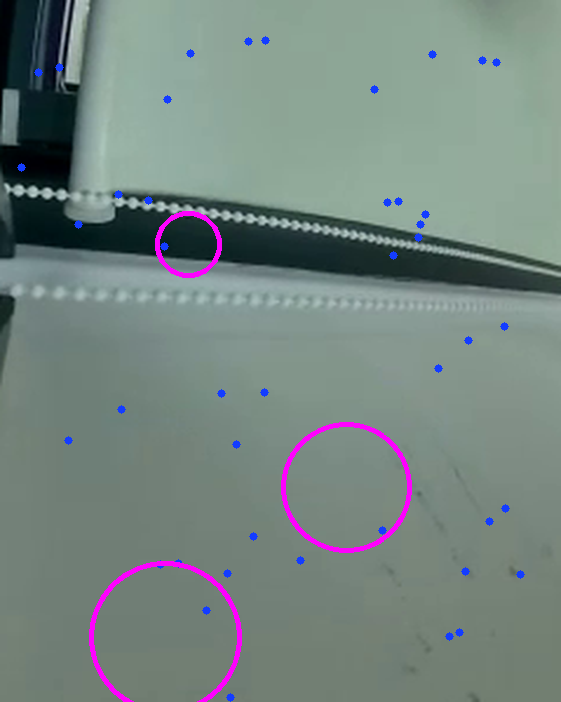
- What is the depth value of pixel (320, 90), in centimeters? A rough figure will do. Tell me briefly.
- 14 cm.
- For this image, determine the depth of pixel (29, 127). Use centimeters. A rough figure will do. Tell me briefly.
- About 13 cm.
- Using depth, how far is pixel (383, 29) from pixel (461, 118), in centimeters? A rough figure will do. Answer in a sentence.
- They're about 8 cm apart.
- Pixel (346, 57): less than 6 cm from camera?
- no
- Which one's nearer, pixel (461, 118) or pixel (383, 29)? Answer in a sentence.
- The closer one is pixel (383, 29).
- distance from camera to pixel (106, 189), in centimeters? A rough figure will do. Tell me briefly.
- Around 13 cm.
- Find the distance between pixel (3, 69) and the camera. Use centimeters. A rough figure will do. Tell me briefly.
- Looks like 11 cm.
